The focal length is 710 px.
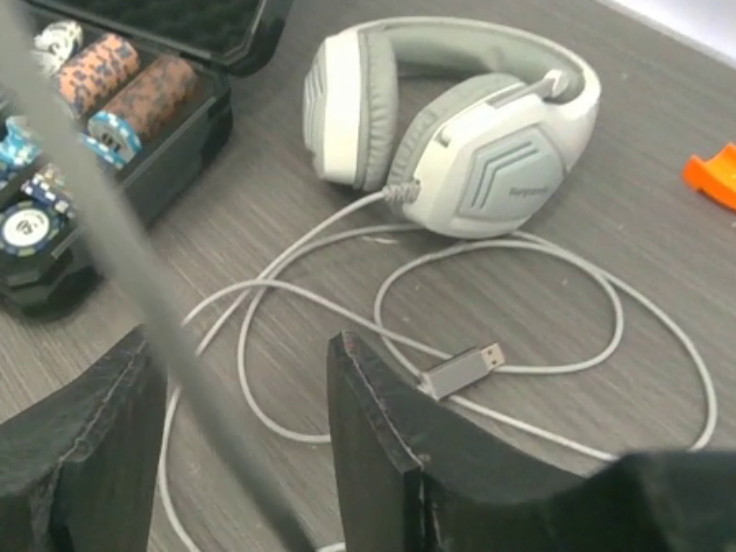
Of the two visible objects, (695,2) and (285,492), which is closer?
(285,492)

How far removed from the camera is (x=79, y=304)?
1.356 ft

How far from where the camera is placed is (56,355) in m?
0.392

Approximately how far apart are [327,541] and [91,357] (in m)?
0.168

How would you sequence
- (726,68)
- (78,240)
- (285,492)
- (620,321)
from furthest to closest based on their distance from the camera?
(726,68) > (620,321) > (78,240) > (285,492)

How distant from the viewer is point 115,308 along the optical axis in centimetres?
41.5

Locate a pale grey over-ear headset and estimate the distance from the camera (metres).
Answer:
[457,130], 0.392 metres

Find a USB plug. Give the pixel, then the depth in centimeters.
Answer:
(465, 367), 39.1 centimeters

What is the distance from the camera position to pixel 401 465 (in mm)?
80

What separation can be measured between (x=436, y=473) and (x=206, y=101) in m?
0.421

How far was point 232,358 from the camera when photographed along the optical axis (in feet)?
1.312

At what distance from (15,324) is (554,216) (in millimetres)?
346

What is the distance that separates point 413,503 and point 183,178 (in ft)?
1.356

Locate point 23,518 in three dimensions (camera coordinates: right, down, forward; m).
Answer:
(-0.030, 0.021, 0.059)

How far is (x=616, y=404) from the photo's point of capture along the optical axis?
0.401 meters

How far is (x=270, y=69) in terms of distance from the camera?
561 mm

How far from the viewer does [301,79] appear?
0.555m

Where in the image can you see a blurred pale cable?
[109, 222]

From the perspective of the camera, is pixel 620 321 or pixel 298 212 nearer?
pixel 620 321

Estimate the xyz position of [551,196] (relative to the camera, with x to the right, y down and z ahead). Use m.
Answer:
(0.109, -0.049, 0.452)
